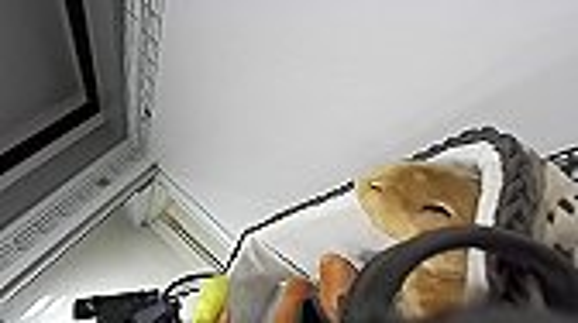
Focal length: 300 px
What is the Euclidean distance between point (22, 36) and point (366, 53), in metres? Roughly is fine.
1.24 metres

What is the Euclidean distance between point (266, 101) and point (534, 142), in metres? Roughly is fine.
0.54 metres

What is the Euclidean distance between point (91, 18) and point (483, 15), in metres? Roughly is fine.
1.10 metres

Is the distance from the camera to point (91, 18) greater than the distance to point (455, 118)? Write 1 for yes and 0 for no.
1

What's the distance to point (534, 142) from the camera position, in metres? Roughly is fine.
0.46 metres

